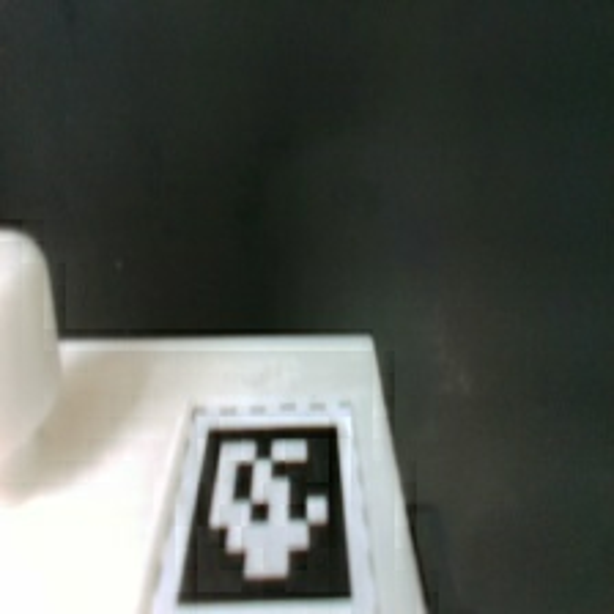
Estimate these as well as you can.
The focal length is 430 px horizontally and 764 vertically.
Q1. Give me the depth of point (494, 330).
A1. Around 0.138 meters.

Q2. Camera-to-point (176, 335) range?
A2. Around 0.135 meters.

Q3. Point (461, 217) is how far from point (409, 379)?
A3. Around 0.033 meters.

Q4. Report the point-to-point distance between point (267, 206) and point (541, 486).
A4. Around 0.110 meters.

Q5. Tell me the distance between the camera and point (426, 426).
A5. Around 0.145 meters.

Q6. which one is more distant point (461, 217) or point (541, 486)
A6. Point (541, 486).

